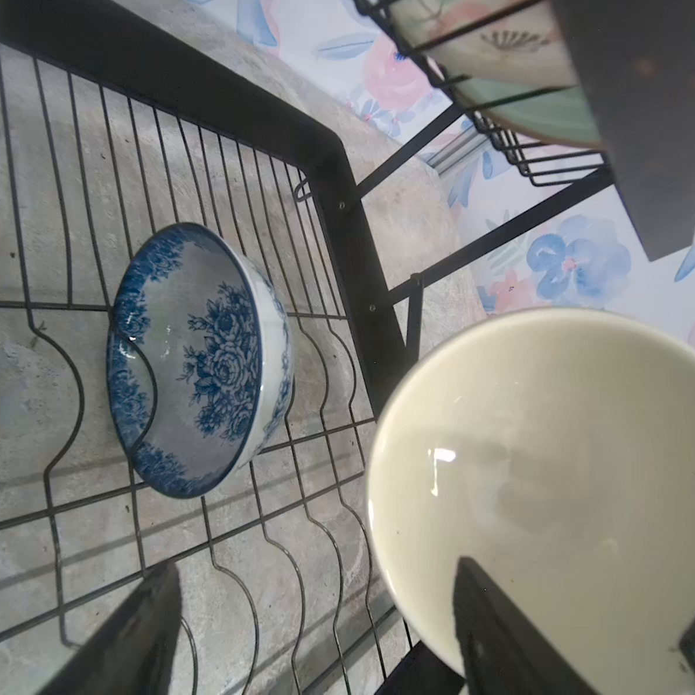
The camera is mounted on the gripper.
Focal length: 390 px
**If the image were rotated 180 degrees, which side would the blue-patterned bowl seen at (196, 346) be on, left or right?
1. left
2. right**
2.

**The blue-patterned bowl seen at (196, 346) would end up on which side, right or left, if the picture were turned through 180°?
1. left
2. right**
2.

